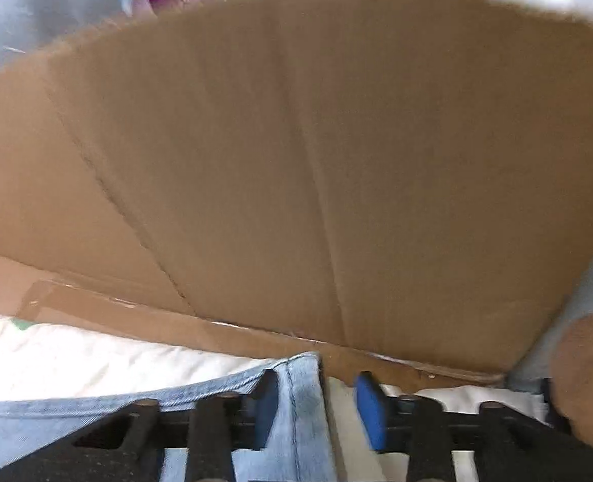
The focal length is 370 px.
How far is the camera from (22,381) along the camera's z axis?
226 millimetres

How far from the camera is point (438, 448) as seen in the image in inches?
2.52

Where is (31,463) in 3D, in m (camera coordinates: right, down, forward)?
(-0.051, 0.039, 0.048)

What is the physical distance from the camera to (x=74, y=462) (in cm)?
5.2

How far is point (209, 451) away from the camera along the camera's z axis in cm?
6.4

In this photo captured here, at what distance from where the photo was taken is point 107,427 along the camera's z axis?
0.072 meters

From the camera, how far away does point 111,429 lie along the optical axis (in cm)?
7.2

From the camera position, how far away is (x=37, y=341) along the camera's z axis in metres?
0.260

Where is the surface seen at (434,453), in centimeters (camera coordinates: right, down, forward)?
(2.7, 4.1, 6.2)

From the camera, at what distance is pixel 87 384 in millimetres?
225

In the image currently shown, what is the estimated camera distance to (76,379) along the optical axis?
228mm

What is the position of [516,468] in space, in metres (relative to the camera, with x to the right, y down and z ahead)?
(0.039, 0.040, 0.050)
